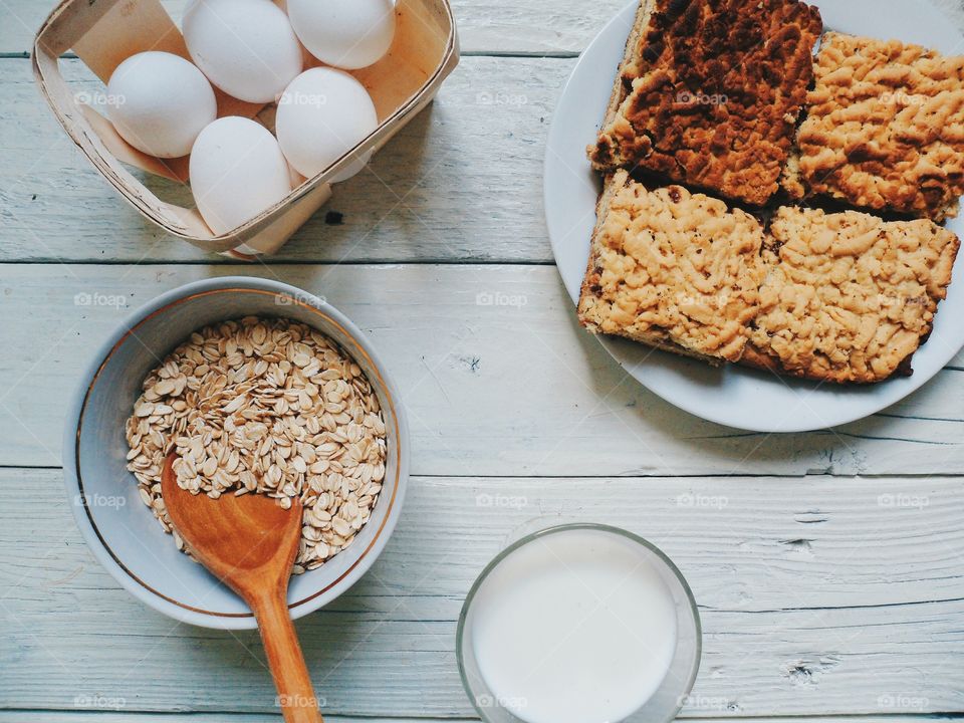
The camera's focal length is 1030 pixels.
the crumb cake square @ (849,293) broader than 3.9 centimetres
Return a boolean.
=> true
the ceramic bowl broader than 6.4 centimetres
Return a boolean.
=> true
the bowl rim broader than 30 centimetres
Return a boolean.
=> false
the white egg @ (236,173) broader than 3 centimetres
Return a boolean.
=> true
